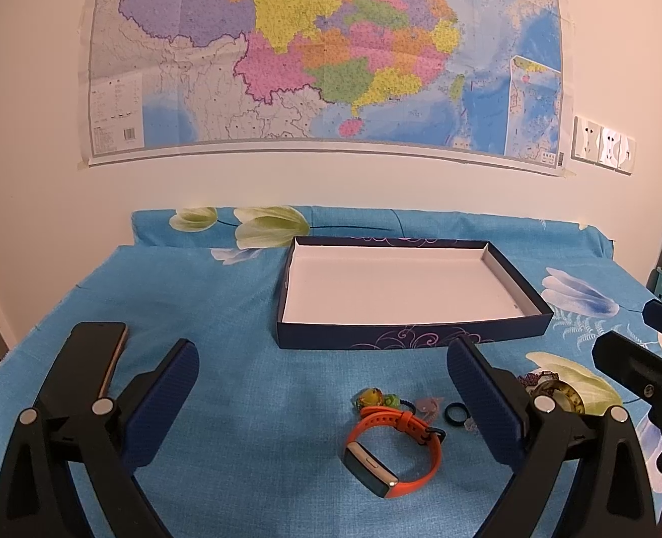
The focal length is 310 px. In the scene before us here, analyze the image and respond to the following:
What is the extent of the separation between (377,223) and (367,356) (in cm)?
26.9

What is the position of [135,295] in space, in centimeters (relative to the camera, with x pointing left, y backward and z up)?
(24.4, -33.1, -3.7)

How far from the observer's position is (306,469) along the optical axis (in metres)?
0.178

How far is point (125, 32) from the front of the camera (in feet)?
1.094

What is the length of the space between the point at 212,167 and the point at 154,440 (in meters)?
0.480

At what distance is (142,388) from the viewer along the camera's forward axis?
0.233ft

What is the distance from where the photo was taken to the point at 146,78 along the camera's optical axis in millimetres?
384

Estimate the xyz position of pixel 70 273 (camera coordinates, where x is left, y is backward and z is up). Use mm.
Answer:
(638, -561, -21)

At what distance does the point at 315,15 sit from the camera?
0.352 m

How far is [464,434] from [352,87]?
0.463m

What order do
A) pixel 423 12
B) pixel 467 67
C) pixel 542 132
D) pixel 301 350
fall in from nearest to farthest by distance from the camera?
1. pixel 301 350
2. pixel 423 12
3. pixel 467 67
4. pixel 542 132

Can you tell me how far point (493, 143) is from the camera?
1.490 feet

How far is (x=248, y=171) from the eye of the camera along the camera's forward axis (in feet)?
1.560

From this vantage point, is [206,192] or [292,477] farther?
[206,192]

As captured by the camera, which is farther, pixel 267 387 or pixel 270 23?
pixel 270 23

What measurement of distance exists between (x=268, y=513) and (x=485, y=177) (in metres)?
0.555

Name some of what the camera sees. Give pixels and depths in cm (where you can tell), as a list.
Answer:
- orange wristband watch (393,451): 19.1 cm
- wall (328,186): 49.1 cm
- phone (111,355): 23.2 cm
- small yellow-green charm (373,398): 22.7 cm
- black ring (454,413)
- flowered blue cloth (219,310): 32.4 cm

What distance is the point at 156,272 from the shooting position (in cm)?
38.2
